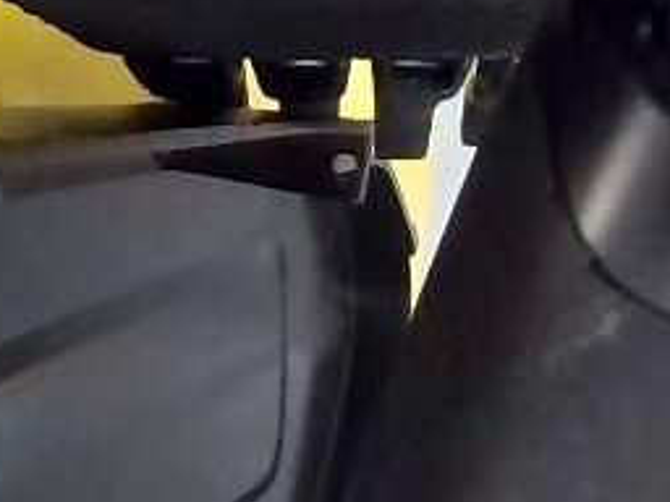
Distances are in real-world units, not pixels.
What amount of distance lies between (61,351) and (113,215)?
19 mm

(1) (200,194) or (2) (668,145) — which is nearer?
(2) (668,145)

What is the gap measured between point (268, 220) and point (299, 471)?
0.058 m

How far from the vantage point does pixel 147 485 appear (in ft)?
0.424

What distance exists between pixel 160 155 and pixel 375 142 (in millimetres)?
61

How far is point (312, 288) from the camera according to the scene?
6.39 inches

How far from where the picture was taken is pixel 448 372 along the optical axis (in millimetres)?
70

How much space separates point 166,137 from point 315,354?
67 mm

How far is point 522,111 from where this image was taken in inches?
2.55

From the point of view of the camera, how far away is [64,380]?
0.109 metres

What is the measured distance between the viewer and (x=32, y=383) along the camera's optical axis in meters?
0.104

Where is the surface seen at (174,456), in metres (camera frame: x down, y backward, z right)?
(0.033, -0.134, -0.026)

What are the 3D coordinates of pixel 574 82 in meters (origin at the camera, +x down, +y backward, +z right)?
(-0.013, -0.059, 0.018)

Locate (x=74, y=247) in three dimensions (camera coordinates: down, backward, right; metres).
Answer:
(-0.001, -0.106, -0.034)

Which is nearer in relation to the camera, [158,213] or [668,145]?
[668,145]

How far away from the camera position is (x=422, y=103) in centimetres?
14.8

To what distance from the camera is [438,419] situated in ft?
0.232

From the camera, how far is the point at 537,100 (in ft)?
0.206

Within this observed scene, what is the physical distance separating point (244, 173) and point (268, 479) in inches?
2.52
